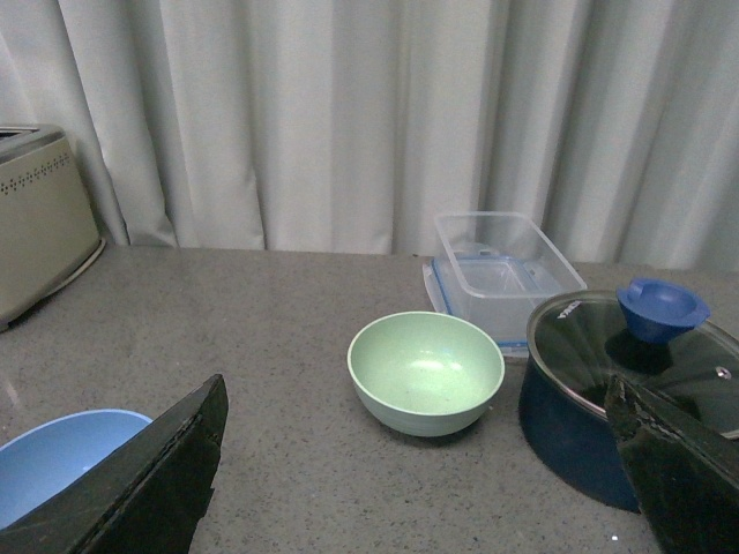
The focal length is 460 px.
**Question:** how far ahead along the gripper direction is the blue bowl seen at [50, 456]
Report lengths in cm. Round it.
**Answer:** ~15 cm

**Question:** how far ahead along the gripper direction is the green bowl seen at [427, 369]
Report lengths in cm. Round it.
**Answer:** ~27 cm

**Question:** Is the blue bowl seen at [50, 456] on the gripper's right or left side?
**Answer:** Left

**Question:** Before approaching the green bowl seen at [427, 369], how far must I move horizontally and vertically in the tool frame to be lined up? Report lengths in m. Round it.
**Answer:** Right 0.05 m, down 0.23 m

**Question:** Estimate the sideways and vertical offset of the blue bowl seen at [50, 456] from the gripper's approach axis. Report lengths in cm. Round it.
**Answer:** Left 25 cm, down 21 cm

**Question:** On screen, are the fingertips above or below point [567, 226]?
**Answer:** Below

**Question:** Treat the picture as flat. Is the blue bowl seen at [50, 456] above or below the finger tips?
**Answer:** Below

